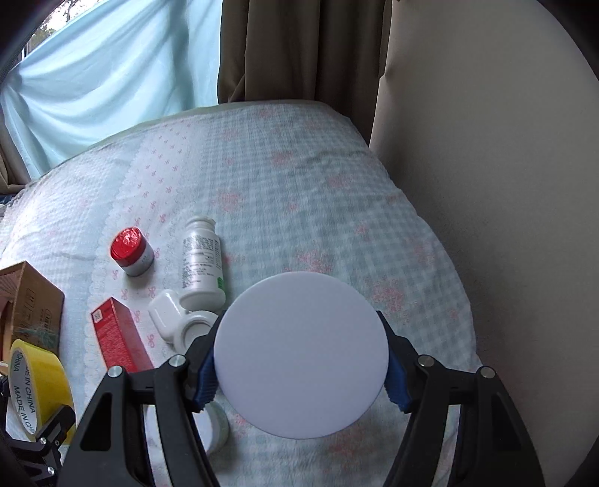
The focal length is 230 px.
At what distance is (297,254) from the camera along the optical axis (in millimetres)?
270

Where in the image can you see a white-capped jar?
(301, 354)

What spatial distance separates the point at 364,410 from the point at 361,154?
0.45 m

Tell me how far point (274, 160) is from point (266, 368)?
35.7cm

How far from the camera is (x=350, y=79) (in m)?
0.54

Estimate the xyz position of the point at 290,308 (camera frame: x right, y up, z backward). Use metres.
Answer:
(-0.004, -0.020, -0.087)

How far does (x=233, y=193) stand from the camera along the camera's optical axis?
0.32m

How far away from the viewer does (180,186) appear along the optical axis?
331 mm

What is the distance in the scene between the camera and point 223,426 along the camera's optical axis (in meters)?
0.15

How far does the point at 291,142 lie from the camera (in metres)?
0.41

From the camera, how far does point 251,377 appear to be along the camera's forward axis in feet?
0.25

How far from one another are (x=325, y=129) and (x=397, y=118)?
0.25m

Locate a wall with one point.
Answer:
[487, 150]

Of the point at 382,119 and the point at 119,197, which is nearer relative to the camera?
the point at 119,197

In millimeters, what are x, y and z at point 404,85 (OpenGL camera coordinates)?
(277, 451, -433)

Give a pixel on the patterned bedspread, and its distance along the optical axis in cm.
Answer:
(318,187), 33.5 cm

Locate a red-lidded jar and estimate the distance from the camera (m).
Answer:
(131, 251), 0.223 m

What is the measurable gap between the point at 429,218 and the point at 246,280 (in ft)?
1.48

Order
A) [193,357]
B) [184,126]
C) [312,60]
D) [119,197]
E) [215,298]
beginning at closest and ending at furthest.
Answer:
[193,357]
[215,298]
[119,197]
[184,126]
[312,60]

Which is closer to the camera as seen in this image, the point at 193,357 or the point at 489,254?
the point at 193,357

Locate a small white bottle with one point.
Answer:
(180,318)

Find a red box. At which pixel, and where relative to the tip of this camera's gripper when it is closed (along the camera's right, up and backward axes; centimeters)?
(118, 337), offset (-18.5, -4.6, -3.8)

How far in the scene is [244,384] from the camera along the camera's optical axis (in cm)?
7.4
